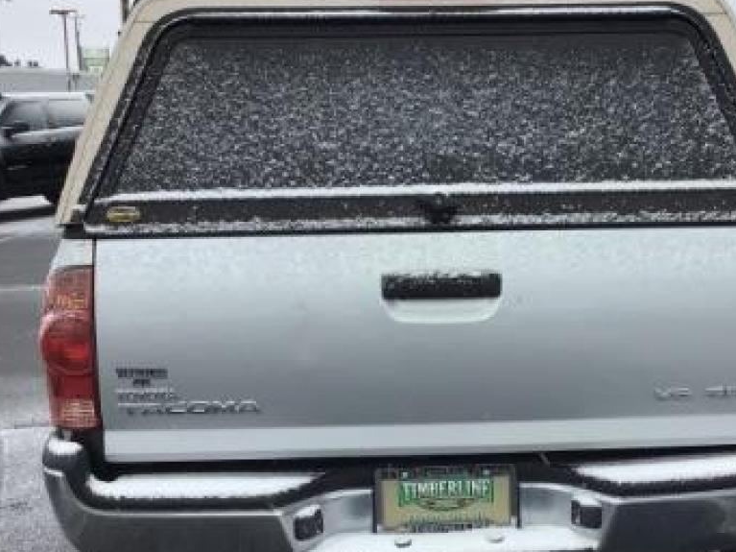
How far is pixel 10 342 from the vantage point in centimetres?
1002

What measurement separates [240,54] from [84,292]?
749 mm

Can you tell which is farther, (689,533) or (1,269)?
(1,269)

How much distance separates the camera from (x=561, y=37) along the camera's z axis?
337 cm

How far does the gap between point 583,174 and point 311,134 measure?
2.31 ft

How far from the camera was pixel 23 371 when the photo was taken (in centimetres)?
889

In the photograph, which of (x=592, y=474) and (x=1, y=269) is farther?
(x=1, y=269)

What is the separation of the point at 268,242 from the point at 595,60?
100 cm

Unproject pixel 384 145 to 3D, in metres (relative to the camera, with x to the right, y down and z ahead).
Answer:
(0.04, -0.33, 3.29)

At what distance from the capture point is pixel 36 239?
58.2ft

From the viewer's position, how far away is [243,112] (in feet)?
10.9

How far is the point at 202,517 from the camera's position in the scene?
3138 mm

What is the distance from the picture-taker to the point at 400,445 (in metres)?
3.18

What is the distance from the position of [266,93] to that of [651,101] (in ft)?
3.30

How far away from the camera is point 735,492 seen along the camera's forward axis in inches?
124

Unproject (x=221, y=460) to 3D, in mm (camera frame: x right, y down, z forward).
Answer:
(-367, 463, 3218)

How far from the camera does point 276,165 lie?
3.26m

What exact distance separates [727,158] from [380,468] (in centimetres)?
120

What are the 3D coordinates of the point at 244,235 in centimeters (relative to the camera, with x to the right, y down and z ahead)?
(-30, -10, 315)

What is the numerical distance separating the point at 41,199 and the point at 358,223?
24.2 meters
